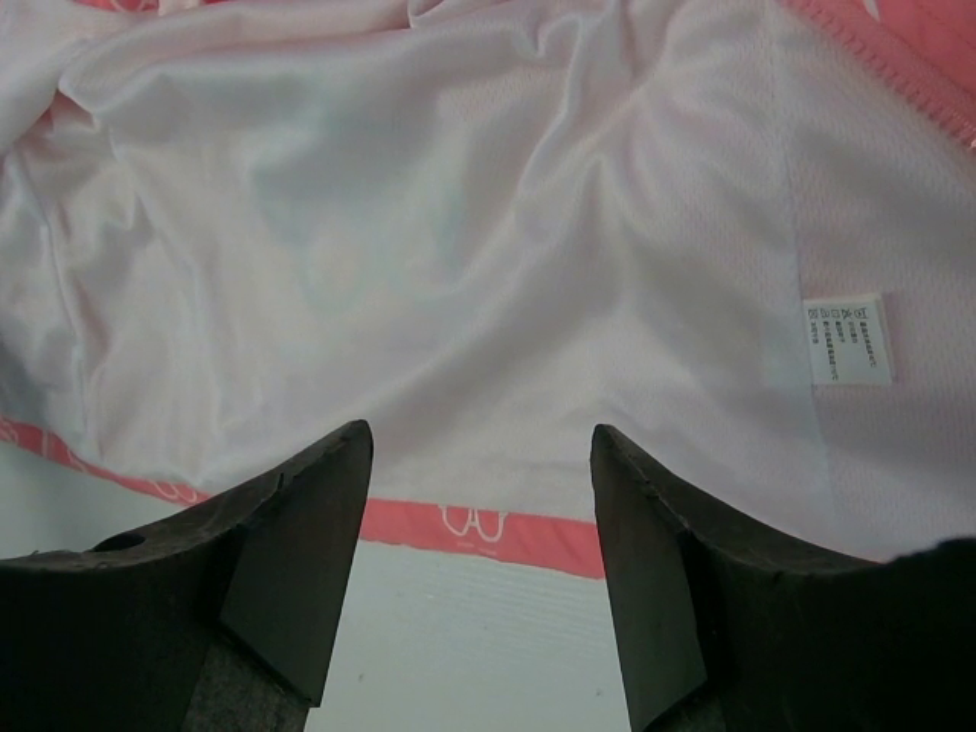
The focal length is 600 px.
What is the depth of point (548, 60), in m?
0.202
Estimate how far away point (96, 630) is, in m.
0.052
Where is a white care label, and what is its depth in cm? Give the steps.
Position in the image: (848, 339)
Edges: (843, 298), (852, 385)
Apparent size = sqrt((852 - 843)**2 + (385 - 298)**2) = 87 px
Real size ~ 2.7 cm
Depth = focal length * real size / apparent size = 600 * 2.7 / 87 = 18.6 cm
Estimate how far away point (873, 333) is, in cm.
16.6
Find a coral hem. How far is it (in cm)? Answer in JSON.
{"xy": [473, 531], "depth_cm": 28.3}
